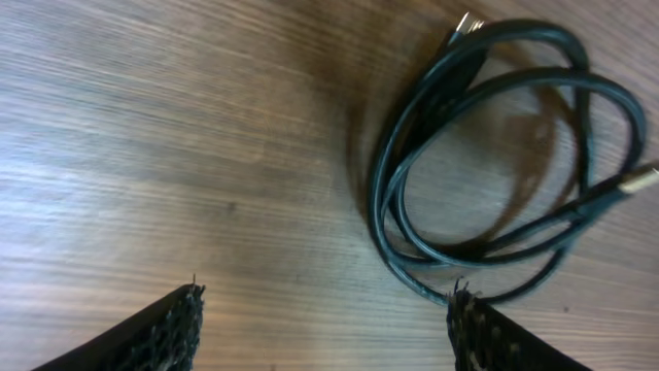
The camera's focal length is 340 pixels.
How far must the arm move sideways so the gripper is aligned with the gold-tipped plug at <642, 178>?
11.8 centimetres to the right
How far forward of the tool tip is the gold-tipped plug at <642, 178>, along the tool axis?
4.2 centimetres
